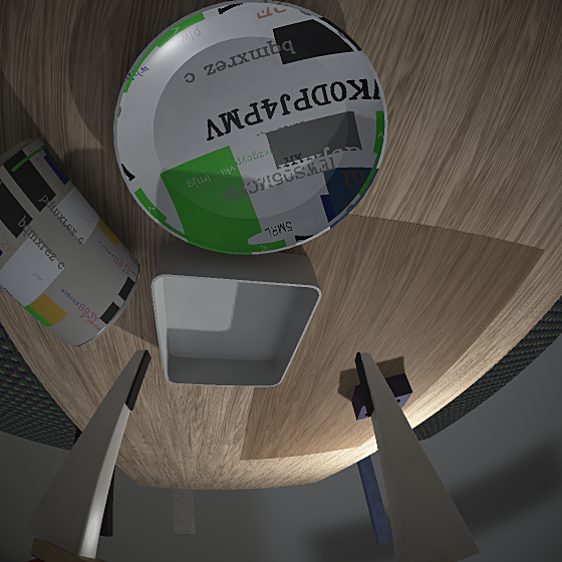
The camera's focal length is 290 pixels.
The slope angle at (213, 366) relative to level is 90 deg.
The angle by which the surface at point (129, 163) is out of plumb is 45 deg.
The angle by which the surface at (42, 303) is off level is 8 deg.
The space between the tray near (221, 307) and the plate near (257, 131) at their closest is 0.9 centimeters.
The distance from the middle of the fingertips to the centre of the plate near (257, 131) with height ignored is 5.4 centimeters.
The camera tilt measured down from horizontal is 46 deg.
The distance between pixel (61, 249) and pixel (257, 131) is 11.9 centimeters.
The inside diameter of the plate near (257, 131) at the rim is 14.2 centimeters.
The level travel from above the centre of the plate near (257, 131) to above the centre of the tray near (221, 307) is 15.3 centimeters.
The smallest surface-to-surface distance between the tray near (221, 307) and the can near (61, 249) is 0.9 centimeters.
